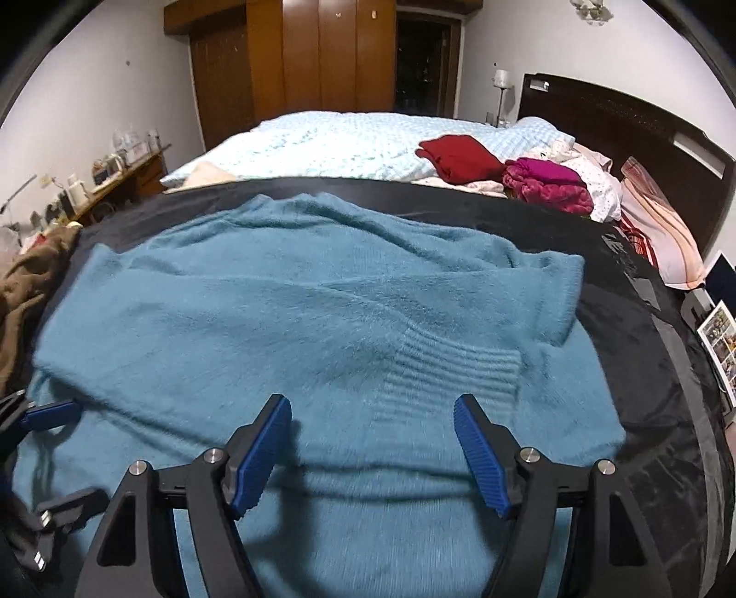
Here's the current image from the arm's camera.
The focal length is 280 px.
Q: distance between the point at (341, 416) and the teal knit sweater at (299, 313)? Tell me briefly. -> 5.8 centimeters or so.
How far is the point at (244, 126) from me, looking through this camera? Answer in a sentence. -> Its depth is about 264.6 centimeters.
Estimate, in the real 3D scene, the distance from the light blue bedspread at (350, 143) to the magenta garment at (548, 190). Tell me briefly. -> ~77.7 centimeters
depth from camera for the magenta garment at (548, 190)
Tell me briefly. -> Around 61.5 centimeters.
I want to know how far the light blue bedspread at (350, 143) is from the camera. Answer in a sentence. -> It's roughly 98.2 centimeters from the lens.
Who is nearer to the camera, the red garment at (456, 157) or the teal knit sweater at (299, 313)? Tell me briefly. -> Going with the teal knit sweater.
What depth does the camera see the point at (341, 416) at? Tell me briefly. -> Roughly 11.8 centimeters from the viewpoint.
